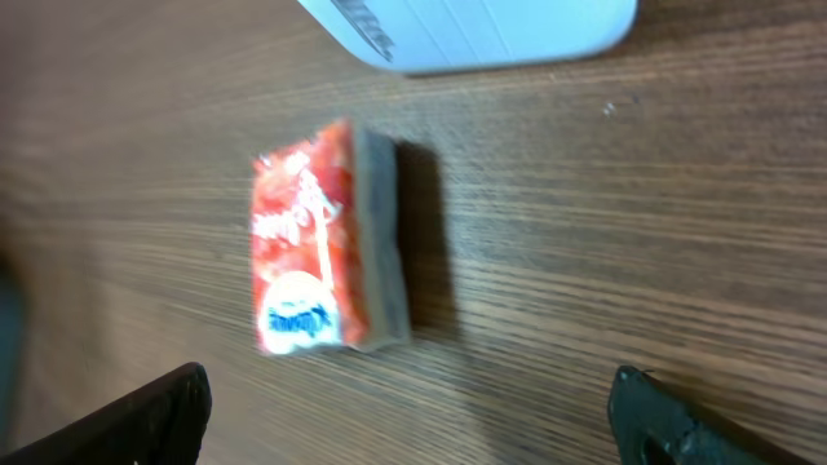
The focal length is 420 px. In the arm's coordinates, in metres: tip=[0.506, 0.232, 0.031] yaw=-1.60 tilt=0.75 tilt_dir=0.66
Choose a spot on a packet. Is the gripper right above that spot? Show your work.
Packet: at (328, 284)
Spot straight below the gripper: (476, 359)
Error right in the picture ≈ -0.032 m
Error up in the picture ≈ 0.022 m
Picture right, in the arm's axes = (cos(yaw), sin(yaw)) = (cos(-1.60), sin(-1.60)) = (-0.029, -1.000)
Picture up, in the arm's axes = (-sin(yaw), cos(yaw)) = (1.000, -0.029)
Move = error right × picture right + error up × picture up = -0.032 × (-0.029, -1.000) + 0.022 × (1.000, -0.029) = (0.023, 0.031) m
Goal = tip + move = (0.506, 0.232) + (0.023, 0.031) = (0.529, 0.263) m
Length of the move = √(0.023² + 0.031²) = 0.039 m
Lined up (within 0.02 m)? 0.039 ≥ 0.02, so no
